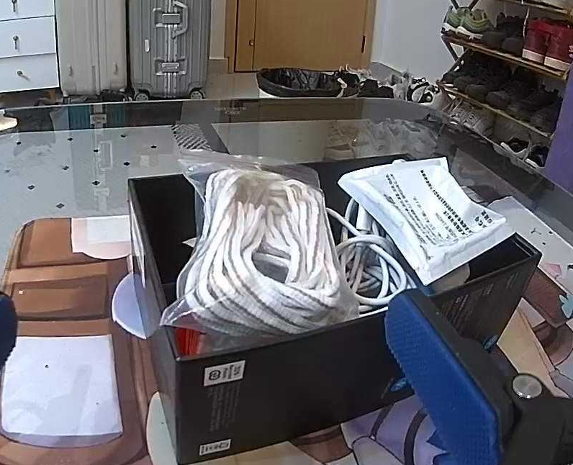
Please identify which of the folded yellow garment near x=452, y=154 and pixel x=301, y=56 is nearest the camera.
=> Folded yellow garment not found
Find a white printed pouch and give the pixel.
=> x=422, y=218
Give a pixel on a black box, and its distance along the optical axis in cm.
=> x=299, y=376, 15.1 cm
